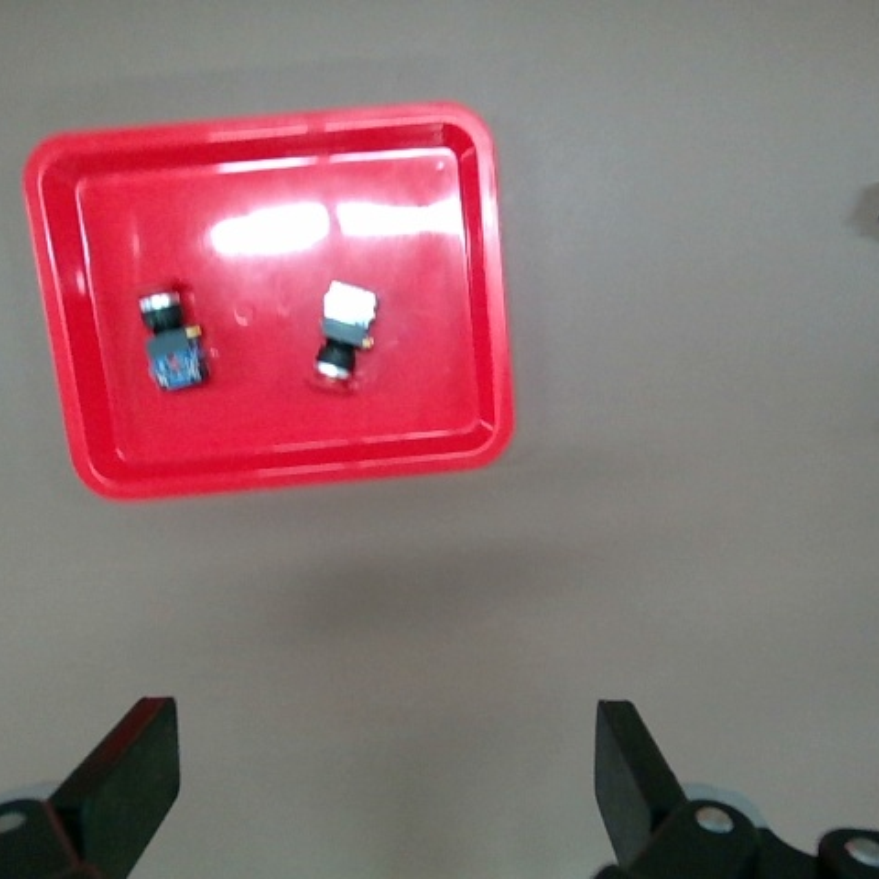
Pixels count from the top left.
**will need to grip the red tray, how wide is it**
32.8 cm

**Tell me the distance from the camera to the red tray.**
52.8 cm

